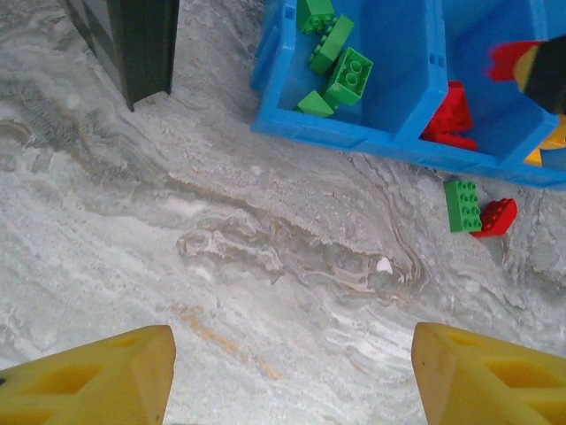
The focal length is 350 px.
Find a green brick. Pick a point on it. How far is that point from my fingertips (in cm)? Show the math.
Where the fingertips would meet: pixel (292, 343), depth ≈ 9.3 cm
Green brick: pixel (348, 80), depth ≈ 35.9 cm
Ahead = object depth - fingertip depth = 35.9 - 9.3 = 26.6 cm
Right of the fingertips ≈ 6.3 cm
Down from the fingertips ≈ -17.3 cm
Total distance = sqrt(ahead^2 + right^2 + down^2) = sqrt(26.6^2 + 6.3^2 + (-17.3)^2) = 32.4 cm
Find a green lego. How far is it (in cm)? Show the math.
Position in the image: (461, 192)
Edge pixels: (459, 181), (466, 231)
Size in the image = sqrt((466 - 459)^2 + (231 - 181)^2) = 50 px
Physical size ≈ 6.2 cm
Distance = focal length * physical size / size in the image = 350 * 6.2 / 50 = 43.4 cm
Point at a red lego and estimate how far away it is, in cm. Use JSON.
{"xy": [498, 217], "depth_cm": 42.8}
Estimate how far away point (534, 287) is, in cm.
47.3
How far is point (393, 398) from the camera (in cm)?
36.9
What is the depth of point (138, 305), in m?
0.299
